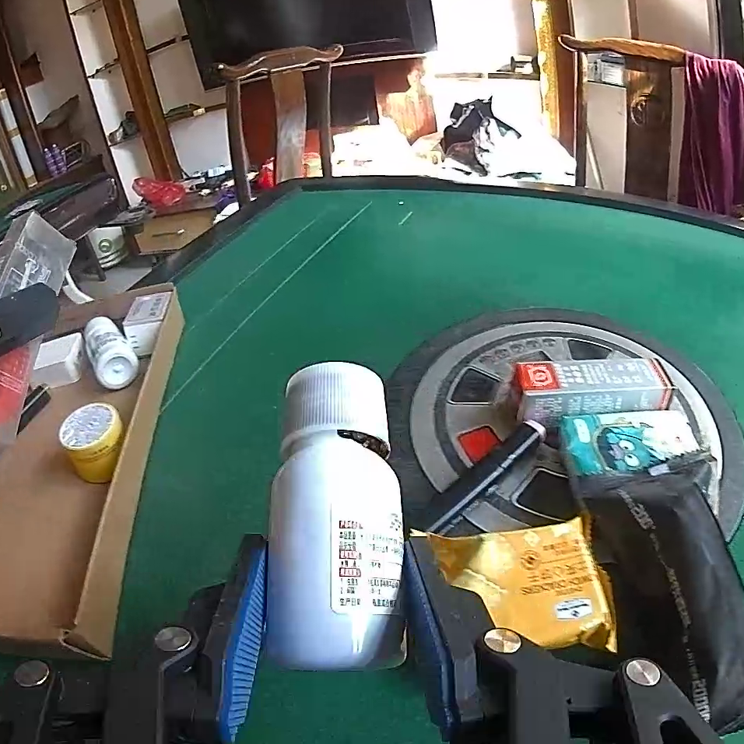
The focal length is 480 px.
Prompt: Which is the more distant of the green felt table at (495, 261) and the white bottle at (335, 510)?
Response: green felt table

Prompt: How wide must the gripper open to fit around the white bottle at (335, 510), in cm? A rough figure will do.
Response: 3

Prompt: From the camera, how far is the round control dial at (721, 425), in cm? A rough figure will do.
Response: 23

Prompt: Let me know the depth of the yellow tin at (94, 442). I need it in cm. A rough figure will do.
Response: 26

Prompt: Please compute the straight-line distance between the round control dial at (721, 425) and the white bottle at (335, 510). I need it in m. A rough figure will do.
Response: 0.27

